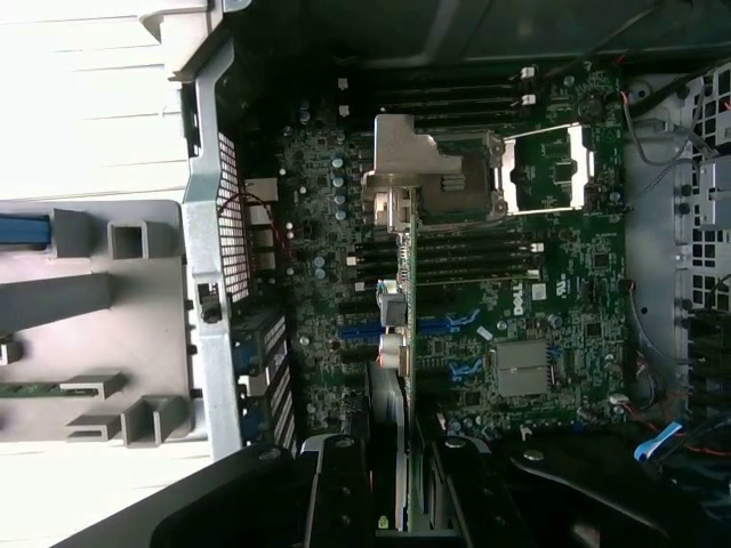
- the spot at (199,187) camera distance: 22.2cm
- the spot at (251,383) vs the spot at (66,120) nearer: the spot at (251,383)
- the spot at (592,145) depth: 36.6cm
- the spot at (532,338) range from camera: 37.8cm
